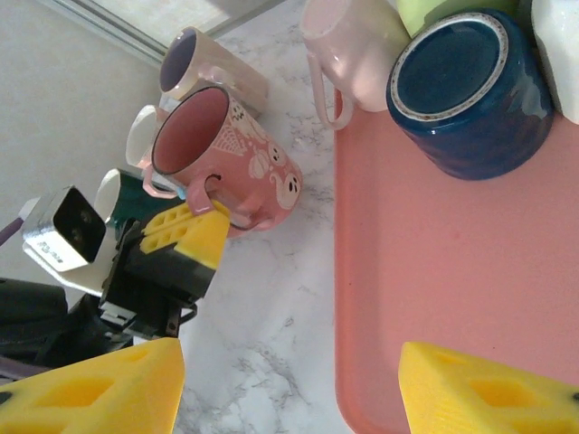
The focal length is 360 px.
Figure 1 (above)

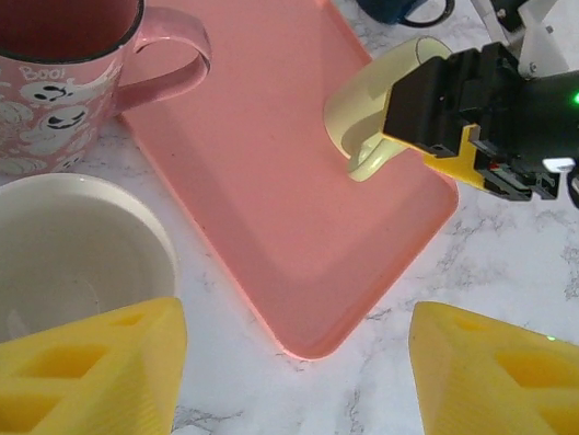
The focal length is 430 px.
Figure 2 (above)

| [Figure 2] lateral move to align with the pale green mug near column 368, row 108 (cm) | right: 5 |
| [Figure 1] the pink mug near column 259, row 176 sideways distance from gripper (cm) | left: 3 |
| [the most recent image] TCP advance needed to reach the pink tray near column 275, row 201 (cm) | 21 |
